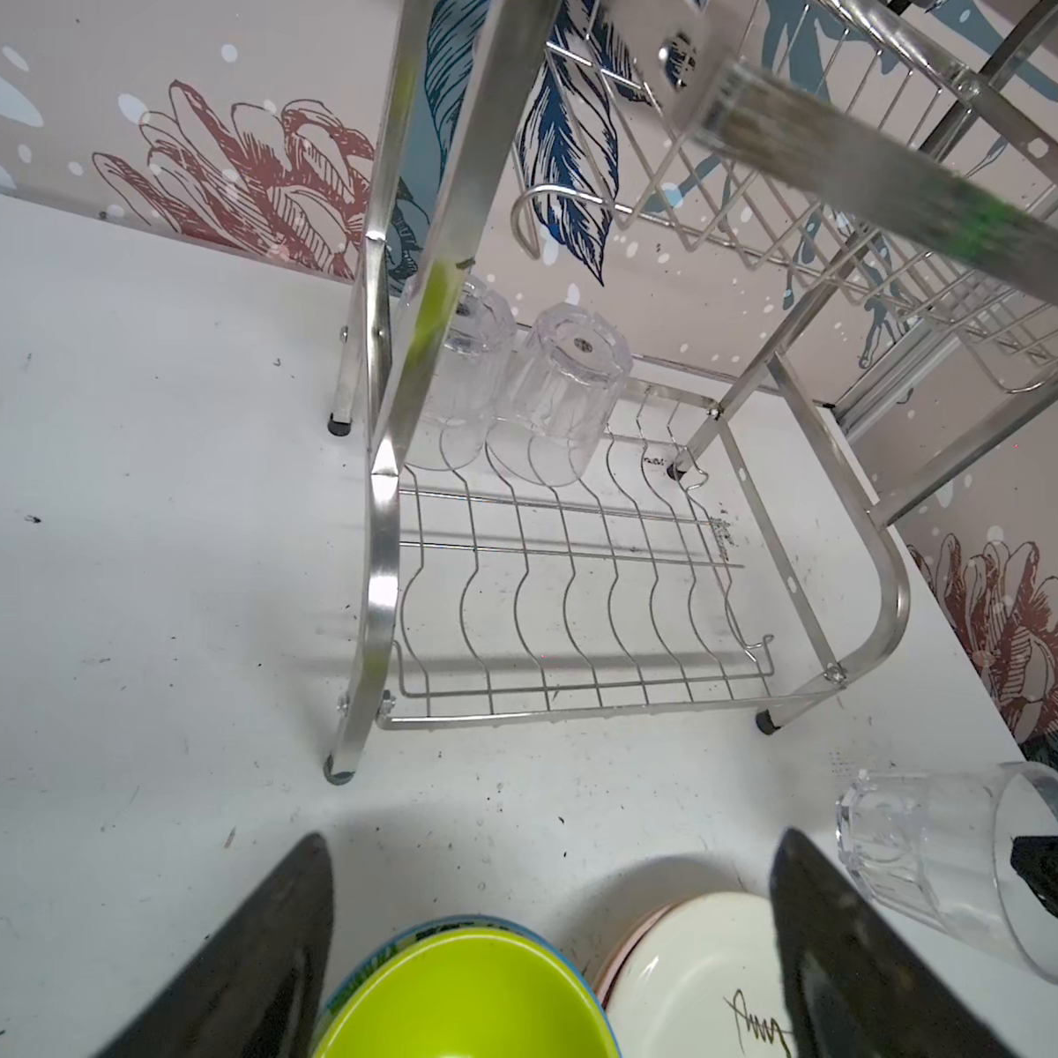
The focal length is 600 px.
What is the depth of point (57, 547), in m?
0.318
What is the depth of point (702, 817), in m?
0.390
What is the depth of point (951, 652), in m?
0.612
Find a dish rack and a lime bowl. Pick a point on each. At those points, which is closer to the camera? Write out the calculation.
Dish rack: pixel (620, 563), depth ≈ 48.4 cm
Lime bowl: pixel (467, 986), depth ≈ 21.9 cm
Comparison: 21.9 < 48.4
Closer: lime bowl
